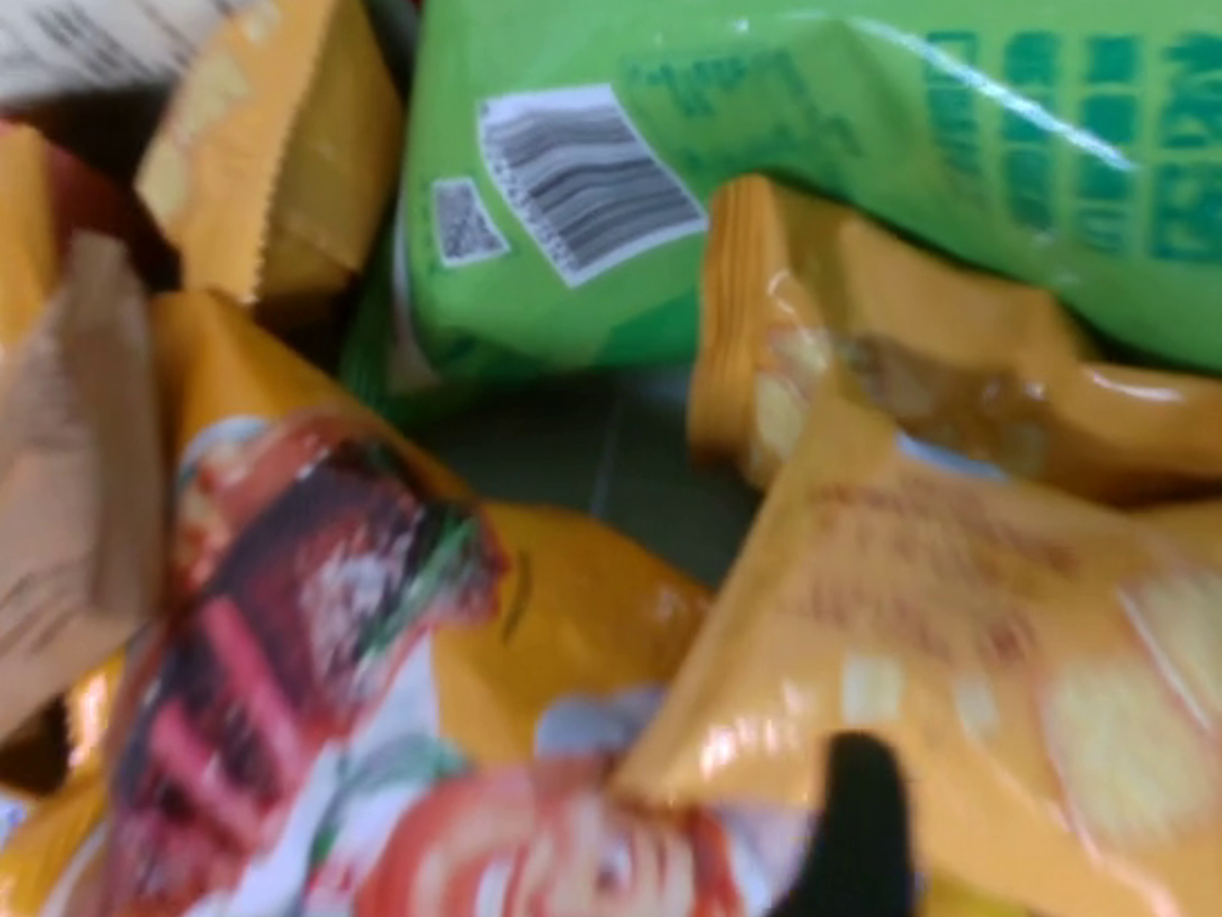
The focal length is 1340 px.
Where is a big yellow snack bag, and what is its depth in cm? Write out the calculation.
Location: (1093, 682)
Edges: (966, 882), (1063, 497)
Span in pixels = sqrt((1063 - 966)^2 + (882 - 497)^2) = 397 px
Physical span ≈ 5.0 cm
Distance = focal length * physical span / span in pixels = 1340 * 5.0 / 397 = 16.9 cm
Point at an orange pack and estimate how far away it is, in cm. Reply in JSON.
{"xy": [272, 162], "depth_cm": 22.6}
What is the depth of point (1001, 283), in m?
0.20
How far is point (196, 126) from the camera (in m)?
0.24
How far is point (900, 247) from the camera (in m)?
0.21
